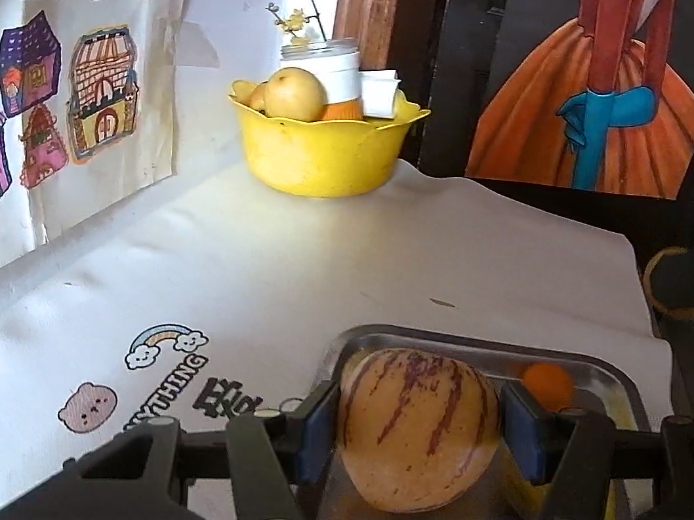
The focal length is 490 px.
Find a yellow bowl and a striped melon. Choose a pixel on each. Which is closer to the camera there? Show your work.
Yellow bowl: at (318, 157), depth ≈ 43.4 cm
Striped melon: at (416, 415), depth ≈ 12.8 cm
Comparison: 12.8 < 43.4
Closer to the camera: striped melon
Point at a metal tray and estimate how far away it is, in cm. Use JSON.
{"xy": [606, 388], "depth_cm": 29.9}
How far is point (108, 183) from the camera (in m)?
0.342
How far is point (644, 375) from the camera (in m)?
0.326
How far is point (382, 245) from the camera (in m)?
0.433
